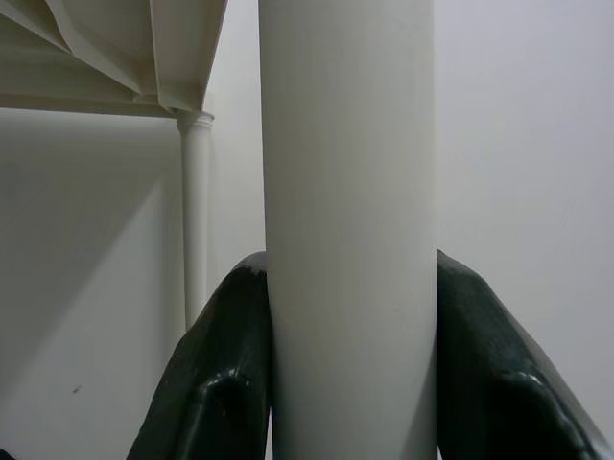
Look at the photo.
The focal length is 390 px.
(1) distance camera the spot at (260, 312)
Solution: It's 0.068 m away.
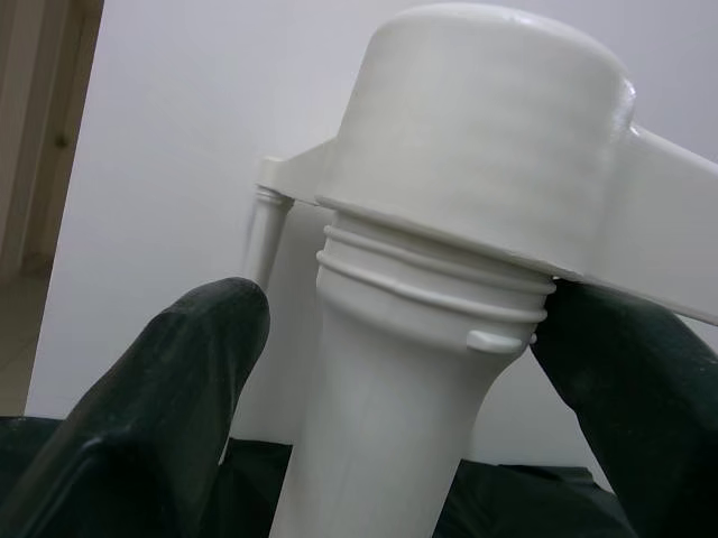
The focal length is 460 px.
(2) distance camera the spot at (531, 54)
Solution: It's 0.065 m away.
